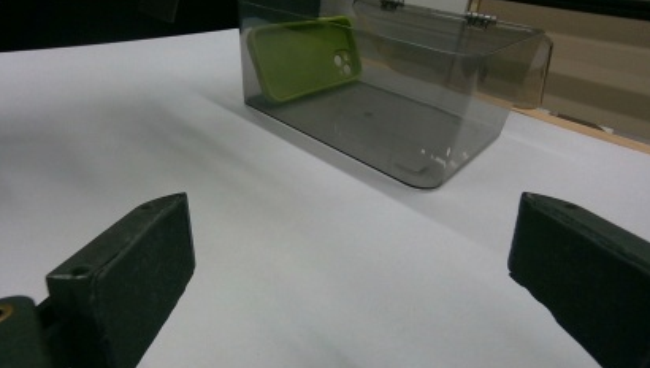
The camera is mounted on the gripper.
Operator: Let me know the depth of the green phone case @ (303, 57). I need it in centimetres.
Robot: Along the camera's viewing axis, the green phone case @ (303, 57) is 27.7 cm out.
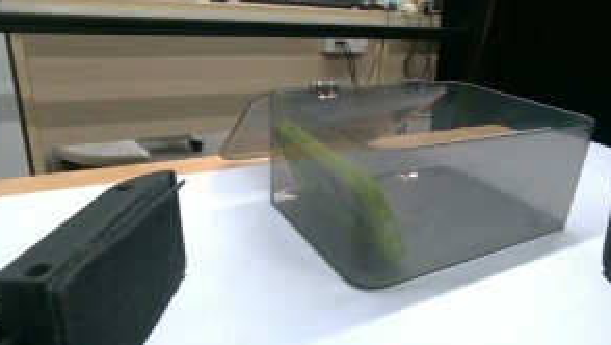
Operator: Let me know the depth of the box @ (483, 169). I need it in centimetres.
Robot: Along the camera's viewing axis, the box @ (483, 169) is 29.6 cm out.
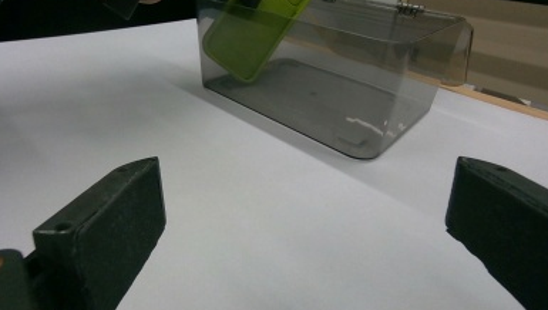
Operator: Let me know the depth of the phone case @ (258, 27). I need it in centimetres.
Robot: Along the camera's viewing axis, the phone case @ (258, 27) is 26.7 cm out.
